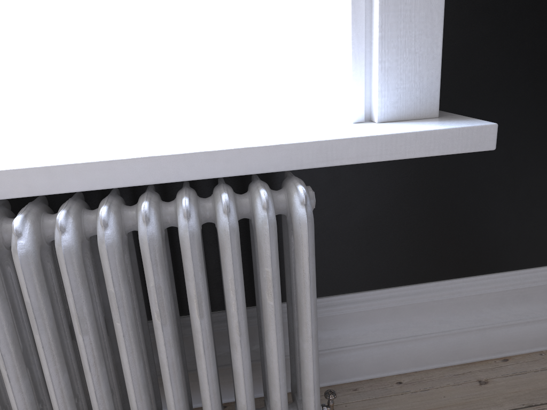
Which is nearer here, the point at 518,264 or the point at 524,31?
the point at 524,31

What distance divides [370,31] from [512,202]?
777 millimetres

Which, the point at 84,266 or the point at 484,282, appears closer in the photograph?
the point at 84,266

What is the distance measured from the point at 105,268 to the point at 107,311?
0.94 ft

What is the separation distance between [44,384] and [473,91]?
57.4 inches

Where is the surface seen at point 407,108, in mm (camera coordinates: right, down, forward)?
(360, -285, 1276)

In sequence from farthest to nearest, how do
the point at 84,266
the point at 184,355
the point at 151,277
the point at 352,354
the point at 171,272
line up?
1. the point at 352,354
2. the point at 184,355
3. the point at 171,272
4. the point at 84,266
5. the point at 151,277

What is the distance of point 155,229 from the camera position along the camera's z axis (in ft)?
3.38

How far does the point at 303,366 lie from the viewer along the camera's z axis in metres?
1.21

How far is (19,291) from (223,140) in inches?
23.7

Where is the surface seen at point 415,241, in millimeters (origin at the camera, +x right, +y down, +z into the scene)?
(470, 88, 1571)

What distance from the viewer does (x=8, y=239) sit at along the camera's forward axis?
106 centimetres

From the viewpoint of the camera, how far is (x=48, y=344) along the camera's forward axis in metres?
1.06

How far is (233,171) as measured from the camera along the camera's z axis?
1.09 m

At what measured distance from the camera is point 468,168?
1.52 meters

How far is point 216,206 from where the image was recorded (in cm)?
108

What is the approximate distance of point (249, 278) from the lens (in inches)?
59.6

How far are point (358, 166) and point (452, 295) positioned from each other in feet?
1.93

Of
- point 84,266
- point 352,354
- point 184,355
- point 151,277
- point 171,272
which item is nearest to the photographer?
point 151,277

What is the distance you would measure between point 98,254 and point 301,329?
1.80 ft

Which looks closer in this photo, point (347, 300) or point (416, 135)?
point (416, 135)

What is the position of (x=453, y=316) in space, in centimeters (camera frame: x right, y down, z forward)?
(63, 36, 167)

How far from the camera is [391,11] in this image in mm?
1189
